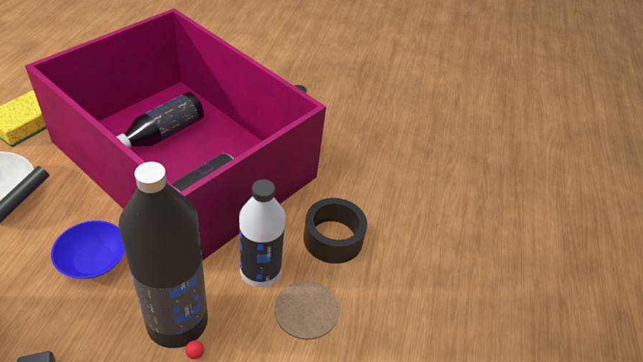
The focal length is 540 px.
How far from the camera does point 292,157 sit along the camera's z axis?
2.969 feet

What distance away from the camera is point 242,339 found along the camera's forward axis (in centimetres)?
78.2

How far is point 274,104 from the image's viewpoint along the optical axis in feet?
3.204

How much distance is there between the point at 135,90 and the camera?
3.567ft

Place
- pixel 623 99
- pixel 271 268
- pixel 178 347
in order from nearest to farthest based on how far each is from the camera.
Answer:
pixel 178 347 < pixel 271 268 < pixel 623 99

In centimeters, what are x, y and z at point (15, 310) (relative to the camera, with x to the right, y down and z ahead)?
(-43.9, 18.5, 77.9)

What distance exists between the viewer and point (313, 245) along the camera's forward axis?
0.878 m

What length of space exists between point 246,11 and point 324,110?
627 millimetres

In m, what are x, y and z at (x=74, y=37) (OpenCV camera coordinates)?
(-0.569, -0.331, 1.249)

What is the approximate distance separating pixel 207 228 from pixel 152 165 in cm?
26.5

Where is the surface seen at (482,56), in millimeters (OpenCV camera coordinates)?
(406, -313, 1367)

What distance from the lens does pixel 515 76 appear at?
132.2 cm

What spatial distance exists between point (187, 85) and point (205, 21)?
273 millimetres

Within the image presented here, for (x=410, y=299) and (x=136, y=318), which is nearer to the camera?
(x=136, y=318)

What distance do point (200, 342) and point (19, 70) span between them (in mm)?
767

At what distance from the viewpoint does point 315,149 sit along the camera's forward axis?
0.953 m

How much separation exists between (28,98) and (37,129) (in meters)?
0.068

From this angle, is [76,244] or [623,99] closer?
[76,244]

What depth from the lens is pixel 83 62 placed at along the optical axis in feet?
3.156

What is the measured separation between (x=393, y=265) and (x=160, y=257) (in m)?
0.422

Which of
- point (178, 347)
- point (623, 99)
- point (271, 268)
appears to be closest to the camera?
point (178, 347)

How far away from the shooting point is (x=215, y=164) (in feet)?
3.009

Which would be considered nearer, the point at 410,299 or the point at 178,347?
the point at 178,347
